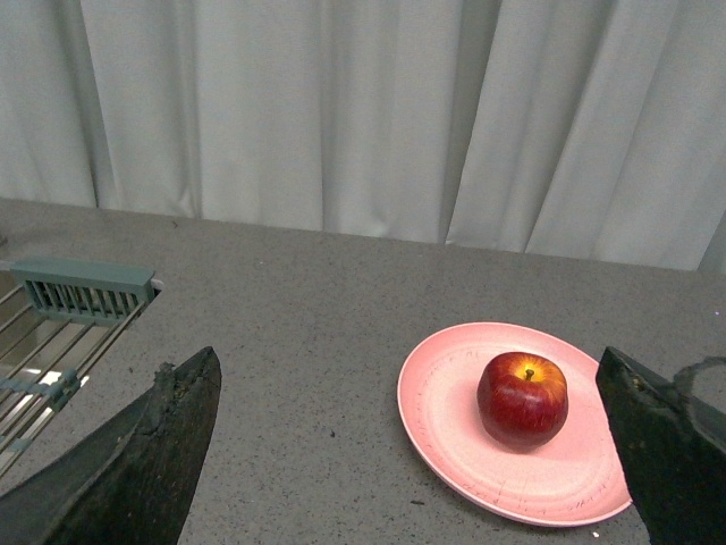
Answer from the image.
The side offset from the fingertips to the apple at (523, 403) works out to 0.121 metres to the right.
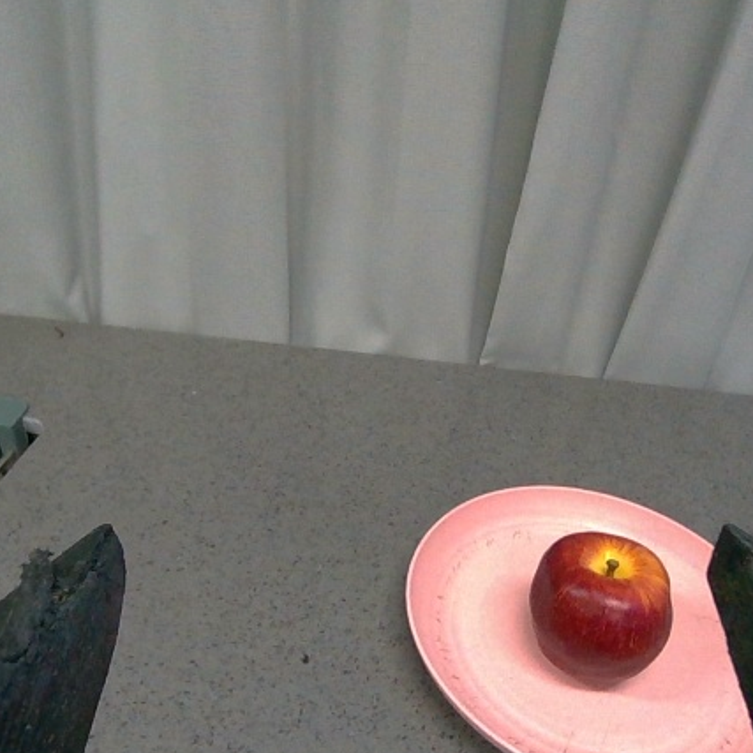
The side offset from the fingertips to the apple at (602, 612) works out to 0.124 metres to the right.
